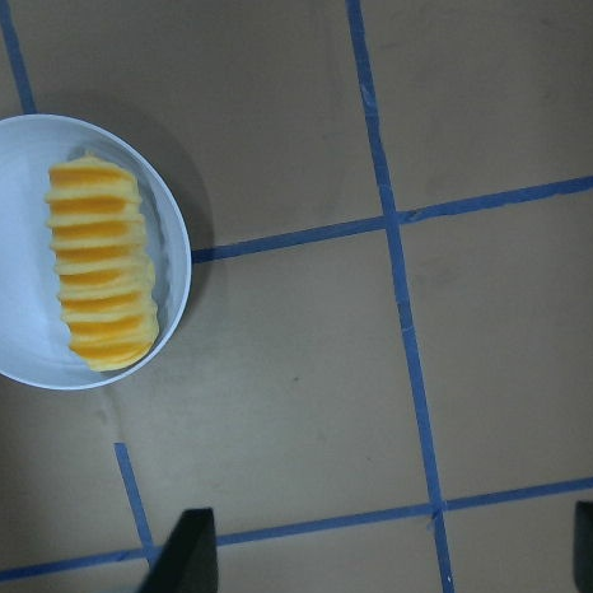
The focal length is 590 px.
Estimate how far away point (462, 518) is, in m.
0.490
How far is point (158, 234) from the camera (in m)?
0.443
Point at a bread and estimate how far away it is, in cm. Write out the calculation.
Location: (106, 270)
Edge pixels: (88, 154), (118, 368)
Size in pixels = √((118 − 88)² + (368 − 154)²) = 216 px
Physical size ≈ 15.2 cm
Depth = focal length × physical size ÷ size in pixels = 590 × 15.2 ÷ 216 = 41.5 cm
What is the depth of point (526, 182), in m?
0.432
